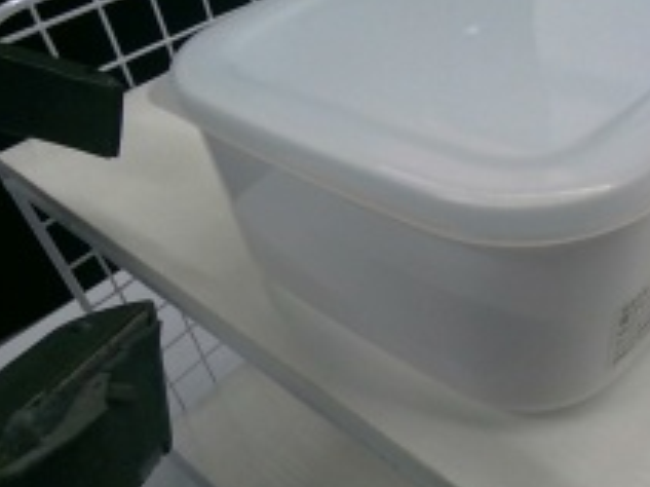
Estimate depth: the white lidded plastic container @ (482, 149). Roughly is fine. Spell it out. Twelve centimetres.
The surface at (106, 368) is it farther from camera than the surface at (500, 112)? No.
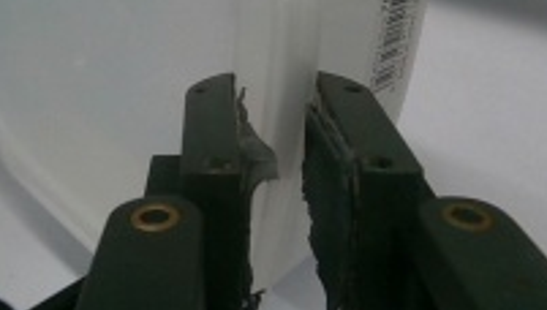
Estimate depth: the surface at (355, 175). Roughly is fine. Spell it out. Eight centimetres.
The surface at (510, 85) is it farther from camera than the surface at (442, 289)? Yes.
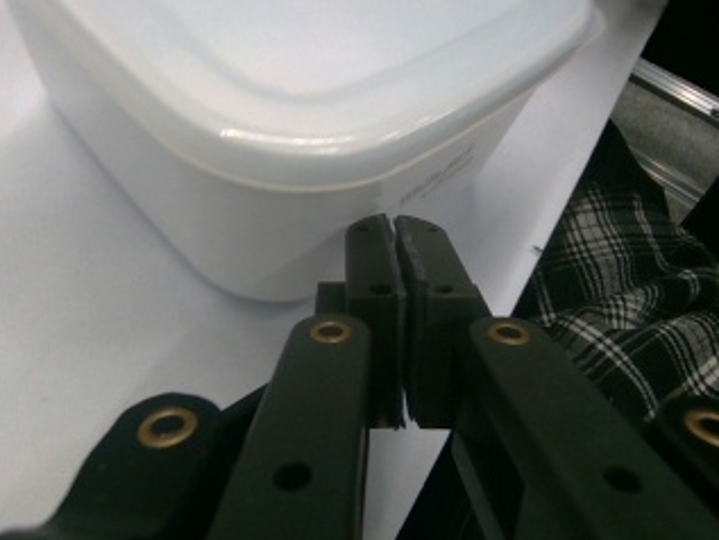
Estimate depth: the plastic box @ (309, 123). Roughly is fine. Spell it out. Seven centimetres.
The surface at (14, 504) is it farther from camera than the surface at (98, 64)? Yes.
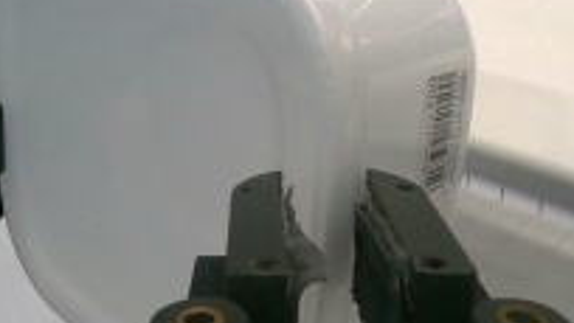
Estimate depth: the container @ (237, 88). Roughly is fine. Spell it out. Twelve centimetres.
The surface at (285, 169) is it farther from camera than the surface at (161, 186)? No.
